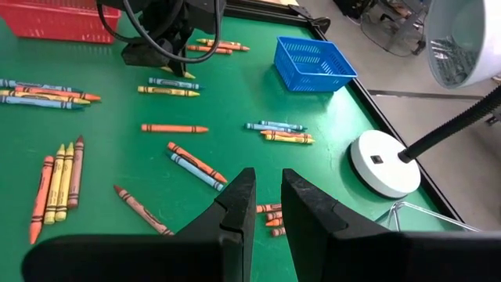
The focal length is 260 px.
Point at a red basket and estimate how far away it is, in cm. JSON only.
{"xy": [59, 19], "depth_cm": 36.0}
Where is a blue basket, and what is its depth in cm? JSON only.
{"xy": [310, 53], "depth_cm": 56.5}
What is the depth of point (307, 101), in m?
0.504
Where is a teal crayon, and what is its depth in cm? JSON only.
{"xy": [63, 106], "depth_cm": 32.2}
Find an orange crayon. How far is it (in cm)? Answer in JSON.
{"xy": [37, 218], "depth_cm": 24.2}
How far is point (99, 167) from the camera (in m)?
0.296
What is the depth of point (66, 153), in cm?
28.7
